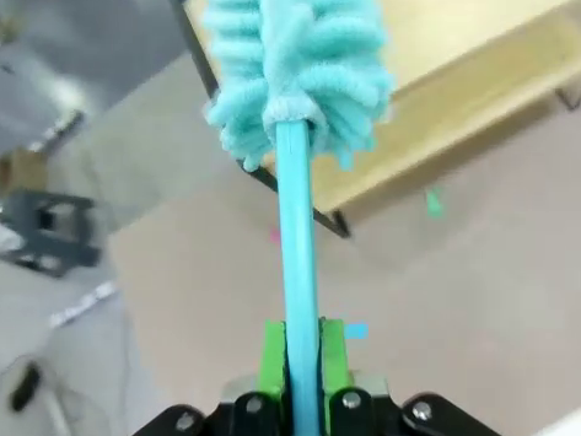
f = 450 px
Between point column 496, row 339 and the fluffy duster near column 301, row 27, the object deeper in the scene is point column 496, row 339.
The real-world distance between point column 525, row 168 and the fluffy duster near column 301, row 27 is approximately 56.6 centimeters.
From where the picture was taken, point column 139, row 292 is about 74.3 centimeters away.
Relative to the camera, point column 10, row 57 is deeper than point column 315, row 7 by 244.6 centimeters.
